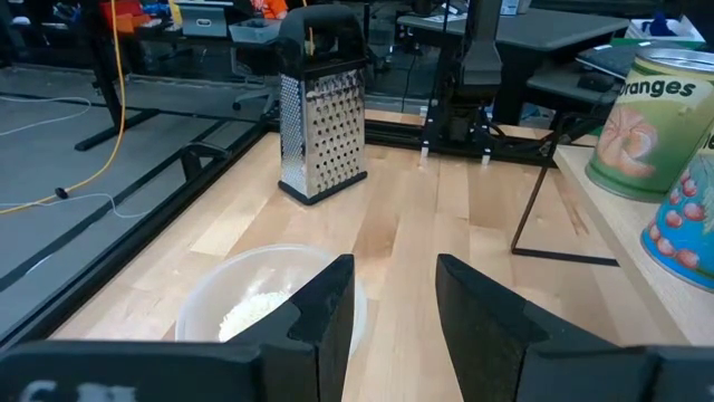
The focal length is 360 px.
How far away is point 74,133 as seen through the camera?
2649mm

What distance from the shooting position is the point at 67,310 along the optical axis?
0.345 metres

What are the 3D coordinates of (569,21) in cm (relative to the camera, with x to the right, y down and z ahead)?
(60.9, -53.3, 104.1)

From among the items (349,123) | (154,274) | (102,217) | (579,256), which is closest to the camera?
(154,274)

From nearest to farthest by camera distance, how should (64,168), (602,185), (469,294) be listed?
(469,294), (602,185), (64,168)

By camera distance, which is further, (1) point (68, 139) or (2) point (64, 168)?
(1) point (68, 139)

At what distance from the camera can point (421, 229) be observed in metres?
0.478

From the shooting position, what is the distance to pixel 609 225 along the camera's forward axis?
0.257 metres

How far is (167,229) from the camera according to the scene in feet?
1.504

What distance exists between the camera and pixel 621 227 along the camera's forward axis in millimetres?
254

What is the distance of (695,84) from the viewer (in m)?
0.232

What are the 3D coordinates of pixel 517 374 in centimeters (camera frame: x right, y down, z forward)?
(2.7, 2.9, 6.1)

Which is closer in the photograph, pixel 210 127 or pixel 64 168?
pixel 64 168

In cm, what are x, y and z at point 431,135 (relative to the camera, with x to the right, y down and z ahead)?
(12.7, -12.5, 65.1)

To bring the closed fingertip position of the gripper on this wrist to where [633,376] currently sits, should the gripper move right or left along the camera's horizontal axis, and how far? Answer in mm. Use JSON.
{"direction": "right", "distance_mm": 19}

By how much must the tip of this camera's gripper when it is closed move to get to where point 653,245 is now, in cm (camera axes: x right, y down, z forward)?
(17.6, 0.7, 11.8)

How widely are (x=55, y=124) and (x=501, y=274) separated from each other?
3522 mm

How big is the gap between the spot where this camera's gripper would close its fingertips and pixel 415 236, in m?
0.360

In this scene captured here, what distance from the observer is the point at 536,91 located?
0.840 metres

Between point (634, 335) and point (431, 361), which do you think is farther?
point (634, 335)

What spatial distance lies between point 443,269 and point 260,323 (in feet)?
0.171

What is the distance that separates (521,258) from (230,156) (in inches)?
18.04

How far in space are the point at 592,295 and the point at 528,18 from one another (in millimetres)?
977

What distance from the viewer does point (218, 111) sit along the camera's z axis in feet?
9.995

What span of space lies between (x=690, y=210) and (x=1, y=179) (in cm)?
299.9

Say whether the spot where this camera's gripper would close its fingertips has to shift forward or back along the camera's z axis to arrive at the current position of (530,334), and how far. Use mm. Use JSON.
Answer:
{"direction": "back", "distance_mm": 49}

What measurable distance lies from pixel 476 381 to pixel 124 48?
429.4 cm
